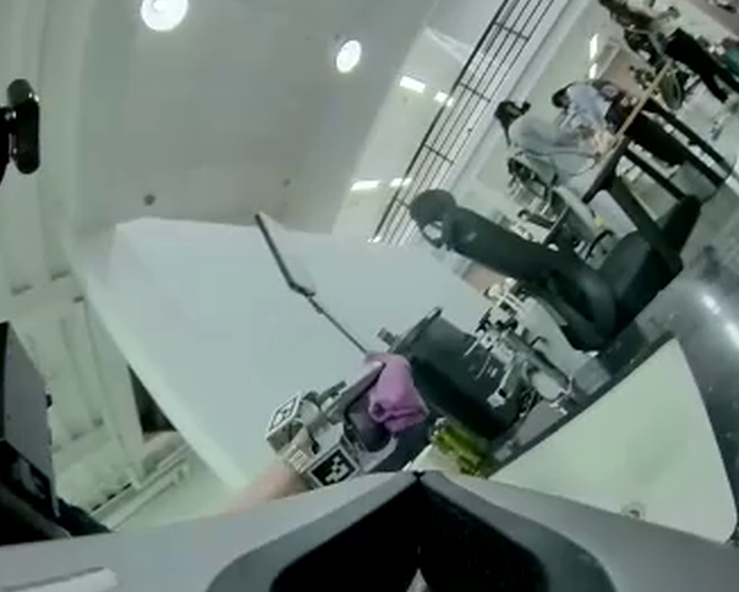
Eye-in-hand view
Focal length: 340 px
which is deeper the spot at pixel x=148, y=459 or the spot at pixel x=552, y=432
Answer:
The spot at pixel x=148, y=459 sits farther back.
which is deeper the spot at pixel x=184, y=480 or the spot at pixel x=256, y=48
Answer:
The spot at pixel x=256, y=48 sits farther back.
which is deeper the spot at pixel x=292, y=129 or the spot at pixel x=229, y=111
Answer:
The spot at pixel x=292, y=129 sits farther back.
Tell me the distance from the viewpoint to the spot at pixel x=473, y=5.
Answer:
It's 4.58 m away.
